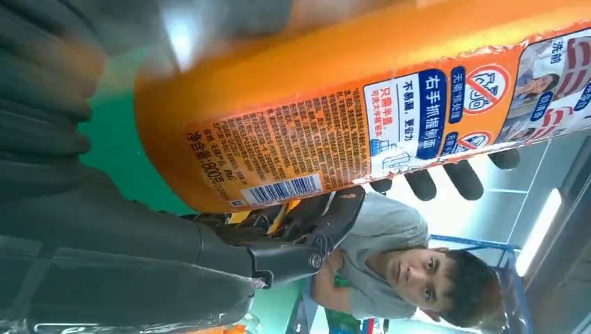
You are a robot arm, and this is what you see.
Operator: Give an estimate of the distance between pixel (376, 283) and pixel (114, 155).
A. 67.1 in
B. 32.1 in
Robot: B
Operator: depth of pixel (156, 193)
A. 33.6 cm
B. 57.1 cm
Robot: A
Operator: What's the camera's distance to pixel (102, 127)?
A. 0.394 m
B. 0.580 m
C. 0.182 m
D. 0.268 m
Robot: D
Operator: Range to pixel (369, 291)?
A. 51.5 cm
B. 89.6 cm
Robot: B
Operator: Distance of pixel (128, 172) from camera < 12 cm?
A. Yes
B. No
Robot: B
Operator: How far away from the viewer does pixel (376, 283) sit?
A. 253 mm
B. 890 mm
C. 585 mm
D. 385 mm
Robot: B
